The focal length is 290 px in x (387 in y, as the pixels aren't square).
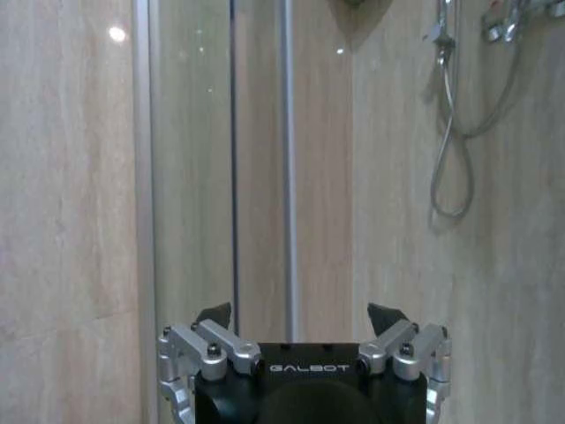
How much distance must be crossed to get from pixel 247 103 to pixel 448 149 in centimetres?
65.1

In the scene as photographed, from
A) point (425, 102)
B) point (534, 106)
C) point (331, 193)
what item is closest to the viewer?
point (534, 106)

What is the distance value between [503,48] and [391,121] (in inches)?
13.77

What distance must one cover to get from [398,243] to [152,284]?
0.814 metres

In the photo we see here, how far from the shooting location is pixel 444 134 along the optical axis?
93.5cm

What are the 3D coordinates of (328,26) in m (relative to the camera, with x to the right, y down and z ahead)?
(0.163, -0.550, 1.097)

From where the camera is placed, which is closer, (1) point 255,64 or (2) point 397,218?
(1) point 255,64

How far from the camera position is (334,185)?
1124mm

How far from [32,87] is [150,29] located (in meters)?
0.243

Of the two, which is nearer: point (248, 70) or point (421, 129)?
point (248, 70)

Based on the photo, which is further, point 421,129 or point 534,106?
point 421,129

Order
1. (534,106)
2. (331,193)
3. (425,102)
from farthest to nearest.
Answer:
(331,193), (425,102), (534,106)

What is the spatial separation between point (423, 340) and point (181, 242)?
654mm

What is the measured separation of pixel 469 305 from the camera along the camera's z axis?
34.86 inches

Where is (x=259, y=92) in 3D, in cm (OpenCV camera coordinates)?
(-8.3, -29.1, 88.9)

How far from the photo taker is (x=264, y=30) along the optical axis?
0.899 metres

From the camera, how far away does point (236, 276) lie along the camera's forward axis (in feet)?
2.748

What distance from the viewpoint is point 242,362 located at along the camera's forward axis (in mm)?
128

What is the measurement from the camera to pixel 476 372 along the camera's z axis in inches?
34.33

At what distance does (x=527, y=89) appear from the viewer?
789 mm

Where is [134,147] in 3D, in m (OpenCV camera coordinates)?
(-0.345, -0.121, 0.653)

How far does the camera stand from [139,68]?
0.645 meters

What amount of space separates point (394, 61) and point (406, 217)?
43.6 centimetres
